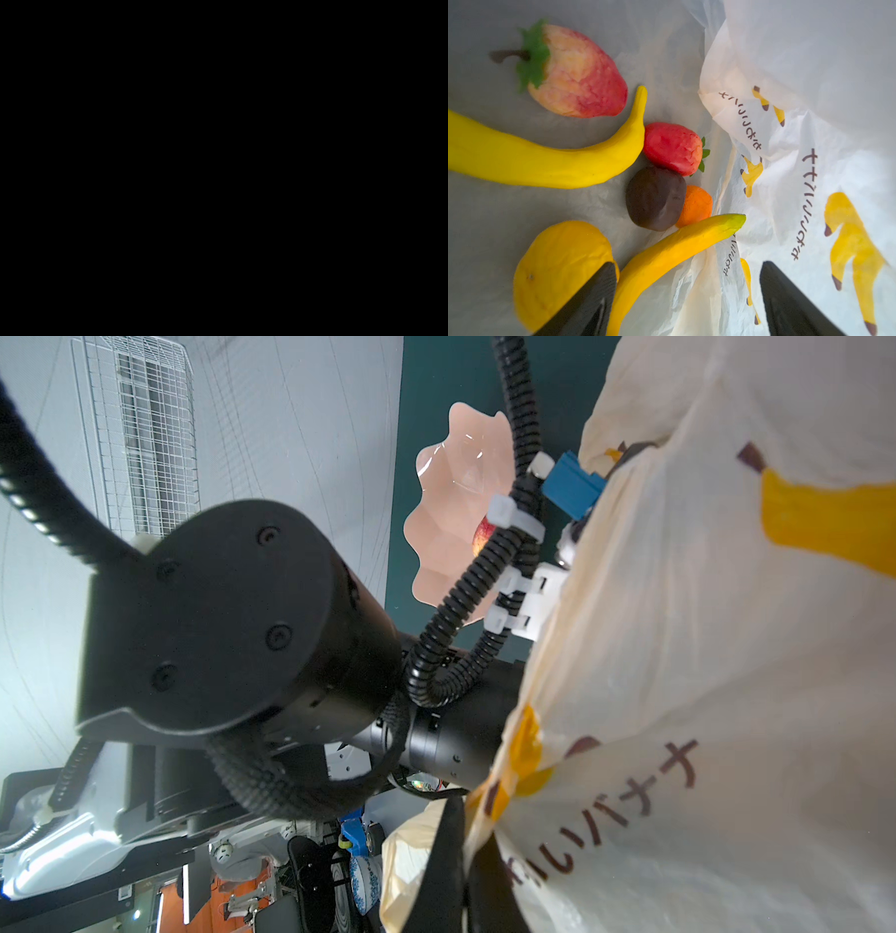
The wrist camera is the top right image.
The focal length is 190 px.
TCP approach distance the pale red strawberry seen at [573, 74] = 7 centimeters.
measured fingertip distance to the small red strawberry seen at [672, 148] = 12 centimeters.
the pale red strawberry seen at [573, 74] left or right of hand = Left.
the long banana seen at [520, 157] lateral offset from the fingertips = Left: 10 centimeters.
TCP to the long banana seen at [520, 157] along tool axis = 4 centimeters.
